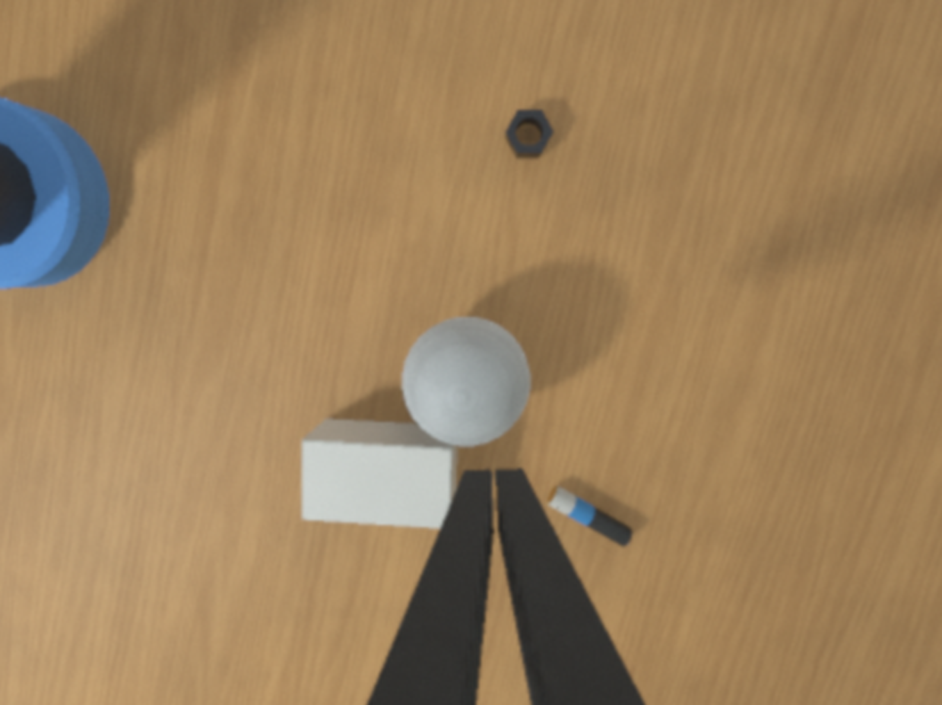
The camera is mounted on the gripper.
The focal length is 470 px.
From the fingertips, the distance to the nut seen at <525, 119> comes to 6 inches.
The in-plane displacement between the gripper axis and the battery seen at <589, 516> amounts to 2 inches to the right and 2 inches down.
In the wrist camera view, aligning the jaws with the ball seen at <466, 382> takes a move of 0 inches to the left and 1 inch up.
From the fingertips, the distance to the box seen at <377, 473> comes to 4 inches.
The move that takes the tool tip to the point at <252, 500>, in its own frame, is 5 inches to the left, 2 inches down and 4 inches forward.
